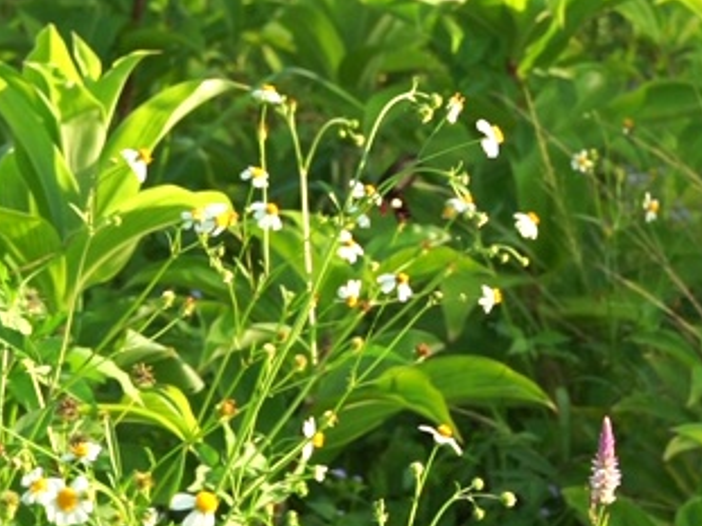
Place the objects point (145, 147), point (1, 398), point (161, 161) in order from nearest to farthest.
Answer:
1. point (1, 398)
2. point (145, 147)
3. point (161, 161)

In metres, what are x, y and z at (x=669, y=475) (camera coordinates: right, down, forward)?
(0.44, 0.29, 3.37)

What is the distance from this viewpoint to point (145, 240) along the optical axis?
3750 mm

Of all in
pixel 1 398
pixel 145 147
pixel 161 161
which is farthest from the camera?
pixel 161 161

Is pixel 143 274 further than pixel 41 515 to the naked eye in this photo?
Yes

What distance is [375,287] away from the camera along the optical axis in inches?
102

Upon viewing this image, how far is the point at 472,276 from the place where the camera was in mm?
3178

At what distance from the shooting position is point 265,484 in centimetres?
233

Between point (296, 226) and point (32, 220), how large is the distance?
457 mm

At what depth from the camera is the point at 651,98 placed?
356 cm

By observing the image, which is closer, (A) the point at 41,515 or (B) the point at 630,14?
(A) the point at 41,515

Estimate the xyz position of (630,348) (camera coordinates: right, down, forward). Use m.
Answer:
(0.41, 0.12, 3.56)

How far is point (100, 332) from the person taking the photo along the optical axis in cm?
285

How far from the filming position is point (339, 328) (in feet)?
9.72

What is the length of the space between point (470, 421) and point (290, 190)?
0.44 meters

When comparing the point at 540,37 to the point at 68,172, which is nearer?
the point at 68,172

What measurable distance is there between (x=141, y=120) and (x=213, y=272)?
271 millimetres

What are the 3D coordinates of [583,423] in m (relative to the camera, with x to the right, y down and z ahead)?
(0.33, 0.23, 3.47)

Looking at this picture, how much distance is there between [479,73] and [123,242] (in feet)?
3.13

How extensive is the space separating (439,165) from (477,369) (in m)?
0.56

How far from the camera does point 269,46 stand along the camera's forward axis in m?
4.01

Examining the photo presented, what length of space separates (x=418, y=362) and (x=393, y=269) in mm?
254

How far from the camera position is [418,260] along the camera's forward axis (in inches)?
116
